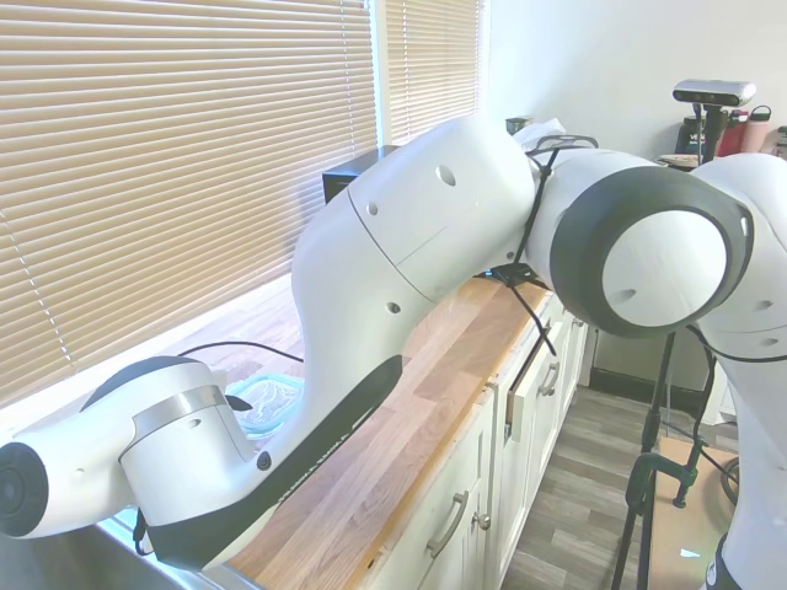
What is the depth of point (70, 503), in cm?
37.2
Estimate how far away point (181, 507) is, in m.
0.38
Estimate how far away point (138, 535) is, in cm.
51.2
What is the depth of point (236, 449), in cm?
41.4
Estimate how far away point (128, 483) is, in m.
0.43
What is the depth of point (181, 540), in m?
0.37
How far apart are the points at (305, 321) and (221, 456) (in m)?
0.16
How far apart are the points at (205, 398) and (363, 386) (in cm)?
16.5
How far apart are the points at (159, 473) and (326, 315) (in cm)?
19.9
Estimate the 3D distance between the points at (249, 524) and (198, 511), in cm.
4.0
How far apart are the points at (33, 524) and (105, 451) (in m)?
0.07
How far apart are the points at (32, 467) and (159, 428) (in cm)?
8.9
